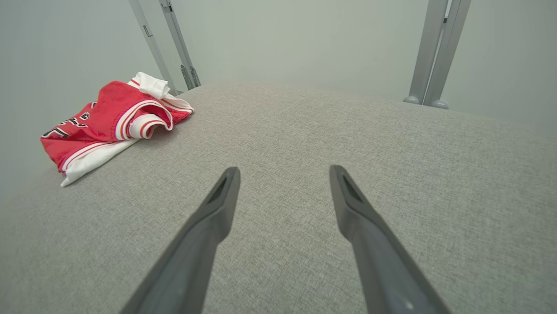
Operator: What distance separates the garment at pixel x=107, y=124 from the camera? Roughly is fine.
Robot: 306 millimeters
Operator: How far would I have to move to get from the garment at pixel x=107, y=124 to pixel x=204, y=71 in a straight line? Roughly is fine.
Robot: 852 millimeters
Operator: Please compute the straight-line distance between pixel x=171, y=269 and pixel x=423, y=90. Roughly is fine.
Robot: 668 millimeters
